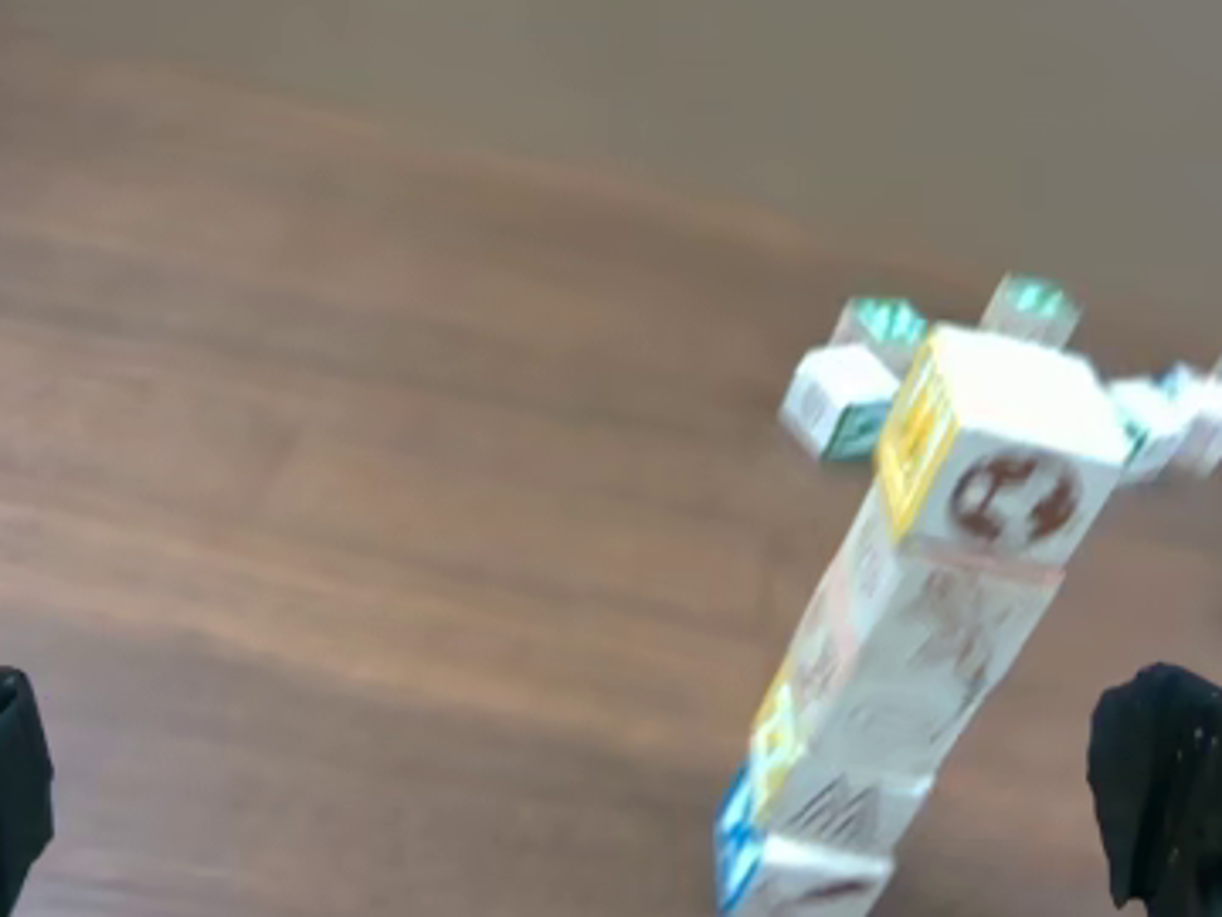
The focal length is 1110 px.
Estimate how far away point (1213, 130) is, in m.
0.58
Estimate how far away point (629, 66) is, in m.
0.59
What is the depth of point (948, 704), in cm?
21.9
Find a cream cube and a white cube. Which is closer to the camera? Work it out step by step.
Cream cube: at (921, 616), depth: about 20.7 cm
White cube: at (1006, 446), depth: about 18.6 cm
Comparison: 18.6 < 20.7
Answer: white cube
